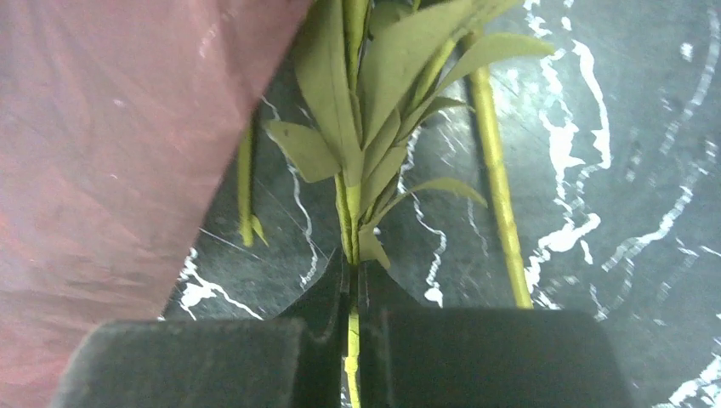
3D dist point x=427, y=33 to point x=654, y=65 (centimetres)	7
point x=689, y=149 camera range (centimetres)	12
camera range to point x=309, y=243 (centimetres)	15
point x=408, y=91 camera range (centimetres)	11
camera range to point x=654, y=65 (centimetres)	11
